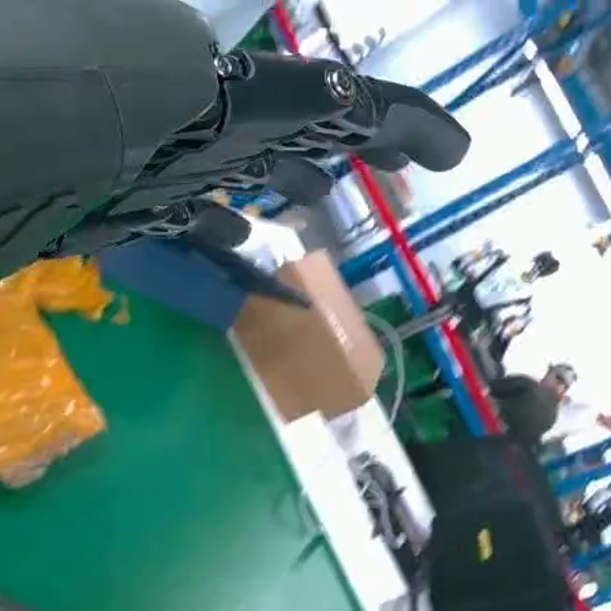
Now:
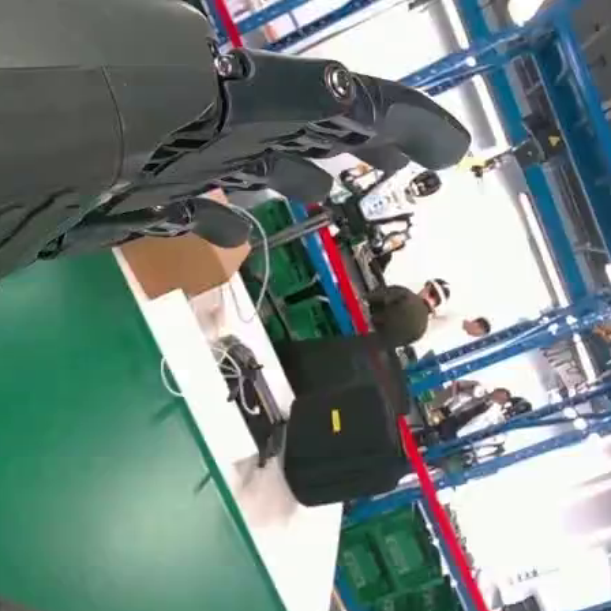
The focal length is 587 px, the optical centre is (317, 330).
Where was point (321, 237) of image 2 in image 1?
[443, 330]
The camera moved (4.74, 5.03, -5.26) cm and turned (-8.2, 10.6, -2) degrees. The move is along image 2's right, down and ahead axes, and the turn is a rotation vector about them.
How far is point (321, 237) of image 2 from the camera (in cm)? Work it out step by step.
Match in image 1: (443, 330)
Lens distortion: small
With the camera's turn undone = (443, 330) rotated by (8.2, -10.6, 2) degrees = (334, 249)
Parallax in x = 334 − 321 = 13 px
Pixels from centre = 334 − 317 = 17 px
Depth = (focal length × move right − pixels from centre × move ahead) / parallax = (587 × 4.74 − 17 × (-5.26)) / 13 = (2782.38 − (-89.42)) / 13 = 2871.8 / 13 = 220.9 cm
